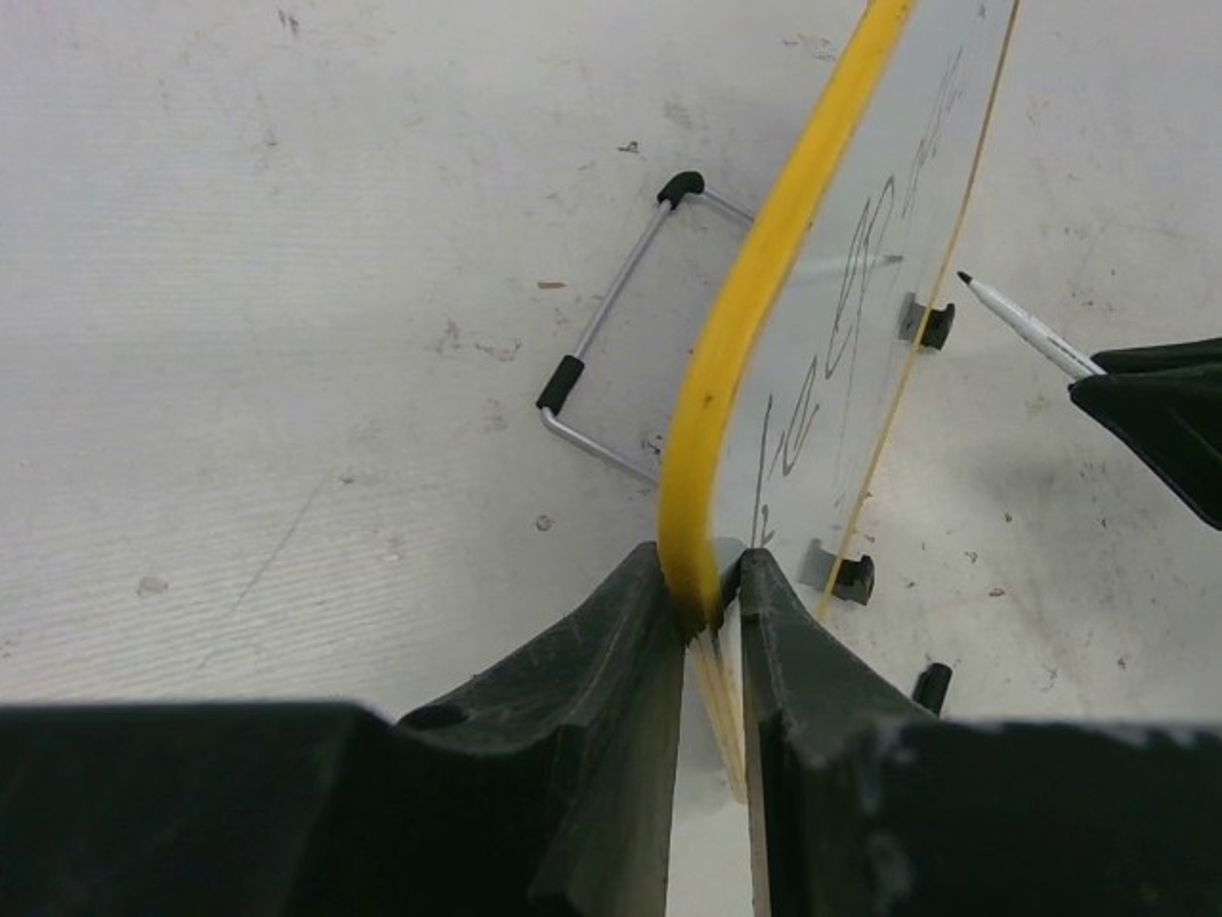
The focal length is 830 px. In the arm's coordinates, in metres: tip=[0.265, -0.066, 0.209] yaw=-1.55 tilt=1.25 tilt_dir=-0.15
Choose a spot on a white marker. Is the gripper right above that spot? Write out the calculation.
White marker: pixel (1051, 344)
Where the gripper would land: (489, 659)
Gap right in the image: about 0.201 m
Gap up in the image: about 0.134 m
Image right, in the arm's axes = (cos(yaw), sin(yaw)) = (cos(-1.55), sin(-1.55)) = (0.021, -1.000)
Image up, in the arm's axes = (-sin(yaw), cos(yaw)) = (1.000, 0.021)
Move = gap right * image right + gap up * image up = 0.201 * (0.021, -1.000) + 0.134 * (1.000, 0.021) = (0.138, -0.198) m
Goal = tip + move = (0.265, -0.066) + (0.138, -0.198) = (0.403, -0.264) m
Distance to move = sqrt(0.138^2 + (-0.198)^2) = 0.241 m
Lined up (within 0.02 m)? 0.241 >= 0.02, so no
